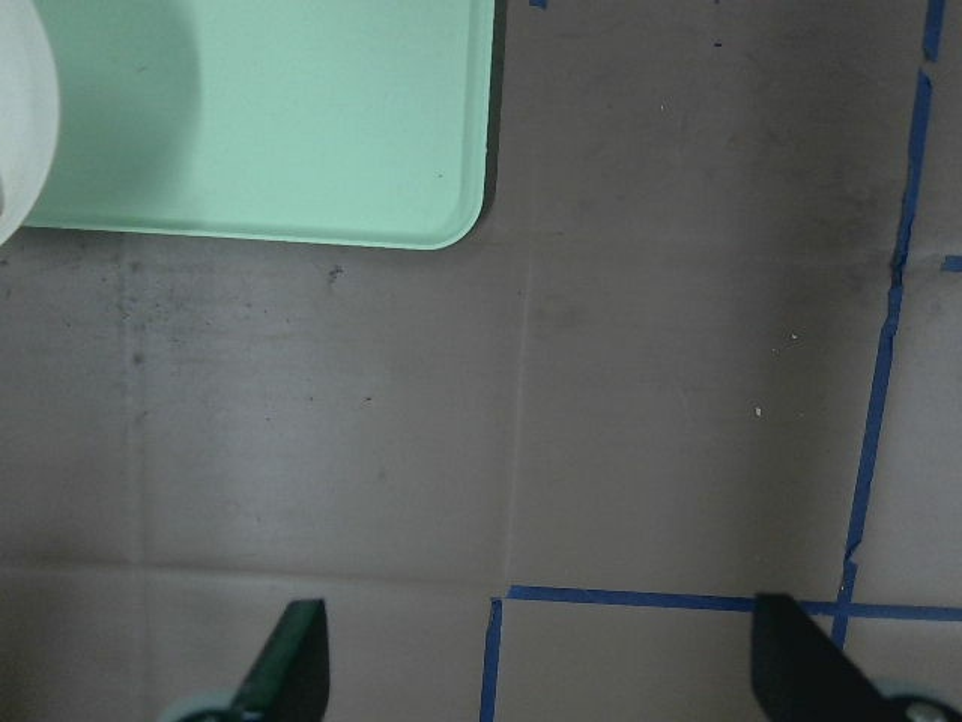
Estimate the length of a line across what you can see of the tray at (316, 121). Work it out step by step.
Actual span ≈ 25.7 cm
Edges: (62, 108), (486, 125)
Apparent span = √((486 − 62)² + (125 − 108)²) = 424 px
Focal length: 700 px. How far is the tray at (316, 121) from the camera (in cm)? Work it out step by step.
Depth = focal length × actual span / apparent span = 700 × 25.7 / 424 = 42.4 cm
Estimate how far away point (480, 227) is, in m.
0.436
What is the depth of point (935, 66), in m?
0.419
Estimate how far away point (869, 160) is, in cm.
42.8
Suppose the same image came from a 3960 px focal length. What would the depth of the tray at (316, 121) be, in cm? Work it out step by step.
Depth = focal length × actual span / apparent span = 3960 × 25.7 / 424 = 240.0 cm
